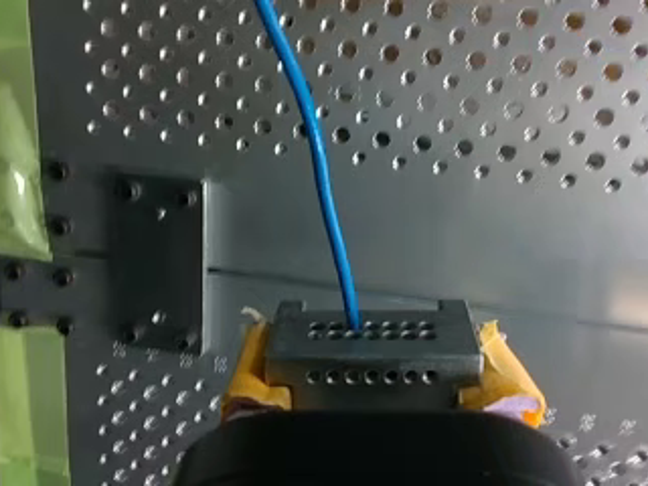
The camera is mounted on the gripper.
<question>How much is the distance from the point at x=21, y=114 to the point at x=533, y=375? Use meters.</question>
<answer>0.300</answer>
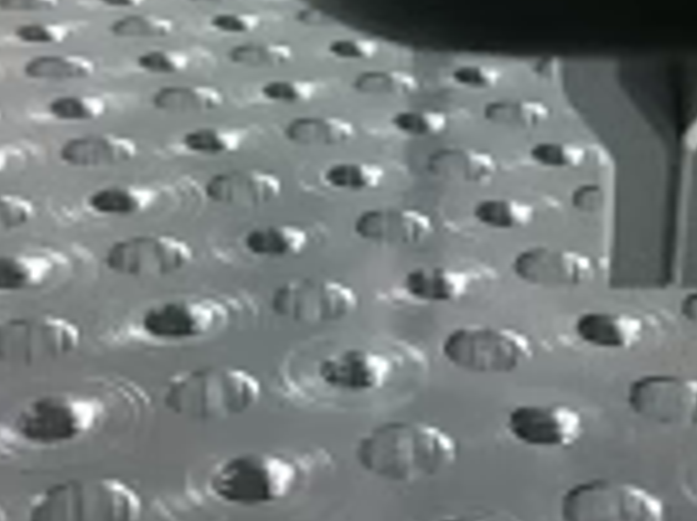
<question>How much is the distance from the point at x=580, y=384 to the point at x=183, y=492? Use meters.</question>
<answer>0.041</answer>
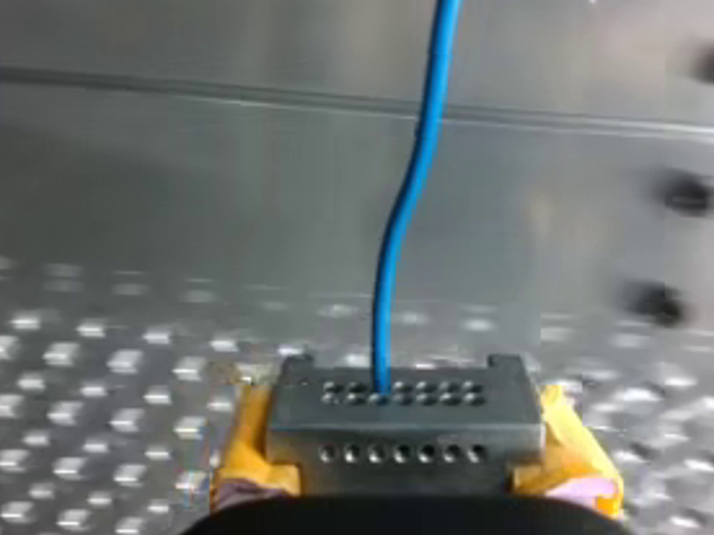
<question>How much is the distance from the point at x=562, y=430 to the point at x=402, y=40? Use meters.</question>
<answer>0.108</answer>
